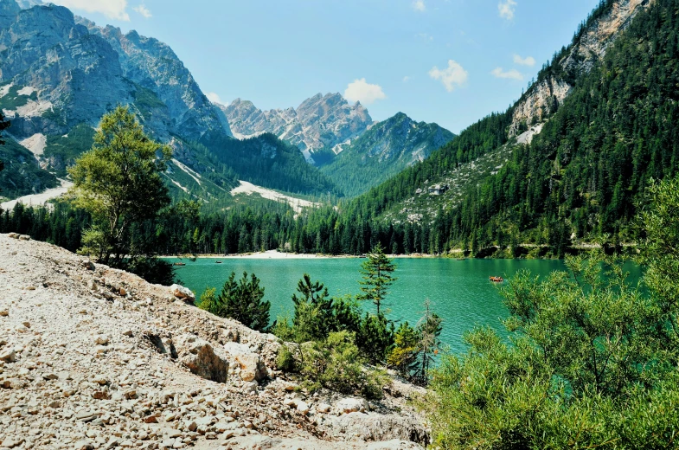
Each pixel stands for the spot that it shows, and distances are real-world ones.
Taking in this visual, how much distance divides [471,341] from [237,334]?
14.3 meters

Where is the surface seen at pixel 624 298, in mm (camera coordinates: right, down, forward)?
(13975, 3589, 16500)

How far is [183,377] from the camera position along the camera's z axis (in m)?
11.0

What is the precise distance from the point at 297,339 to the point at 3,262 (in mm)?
13882

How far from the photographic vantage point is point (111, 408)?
835cm

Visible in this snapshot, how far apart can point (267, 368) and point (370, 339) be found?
39.4 feet

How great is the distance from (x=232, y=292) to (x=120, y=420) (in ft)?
69.0

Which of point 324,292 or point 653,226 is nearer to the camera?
point 653,226

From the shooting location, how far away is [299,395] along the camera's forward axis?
15.7 metres

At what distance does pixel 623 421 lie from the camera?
878 cm

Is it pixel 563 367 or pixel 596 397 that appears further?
pixel 563 367

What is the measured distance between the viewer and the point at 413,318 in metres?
47.0

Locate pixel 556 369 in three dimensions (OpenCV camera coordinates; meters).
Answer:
(11.53, 7.65, 17.84)

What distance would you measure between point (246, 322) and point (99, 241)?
1537 centimetres

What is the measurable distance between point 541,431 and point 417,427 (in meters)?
6.39

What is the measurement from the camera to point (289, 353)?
17.5 metres

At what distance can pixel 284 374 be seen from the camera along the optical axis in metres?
17.3

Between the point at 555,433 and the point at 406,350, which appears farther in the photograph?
the point at 406,350

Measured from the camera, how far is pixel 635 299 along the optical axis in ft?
55.1

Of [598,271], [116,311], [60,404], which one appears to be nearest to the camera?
[60,404]

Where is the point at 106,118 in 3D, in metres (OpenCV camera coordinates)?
(-20.93, -9.53, 30.22)

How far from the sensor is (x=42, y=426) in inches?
284

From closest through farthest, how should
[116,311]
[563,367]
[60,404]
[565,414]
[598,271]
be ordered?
[60,404] → [565,414] → [116,311] → [563,367] → [598,271]
